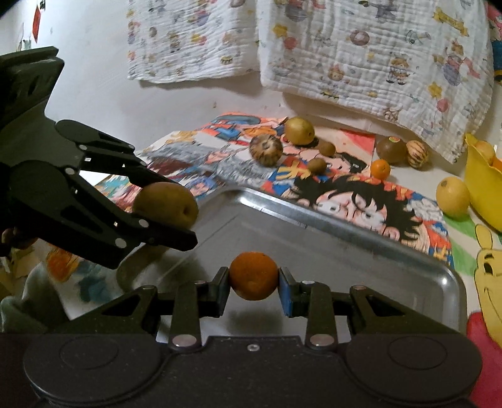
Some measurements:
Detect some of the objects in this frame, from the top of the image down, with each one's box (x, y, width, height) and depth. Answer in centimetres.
1. small brown kiwi: [376, 137, 32, 27], 35.3 cm
2. small brown kiwi: [317, 139, 19, 18], 37.9 cm
3. small brown kiwi: [307, 158, 20, 17], 33.1 cm
4. metal tray: [135, 187, 332, 151], 21.8 cm

